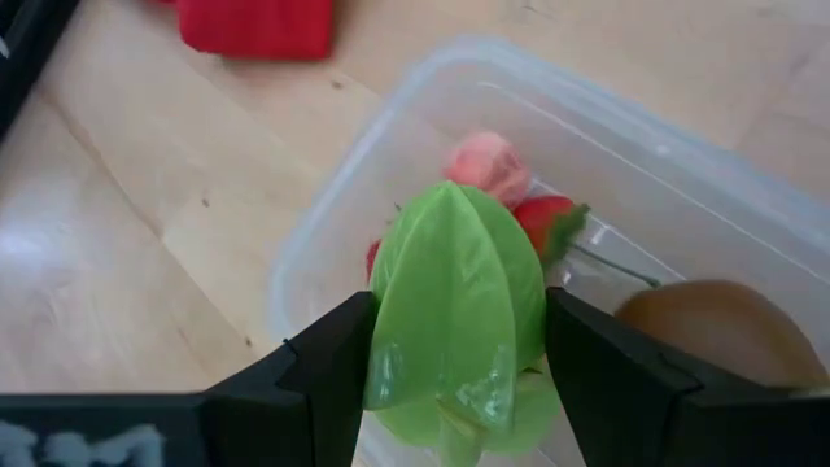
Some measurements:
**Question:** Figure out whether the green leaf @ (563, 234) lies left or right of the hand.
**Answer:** right

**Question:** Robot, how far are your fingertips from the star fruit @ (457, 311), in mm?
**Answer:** 17

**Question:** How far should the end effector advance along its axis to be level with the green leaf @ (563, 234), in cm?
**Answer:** 4.6

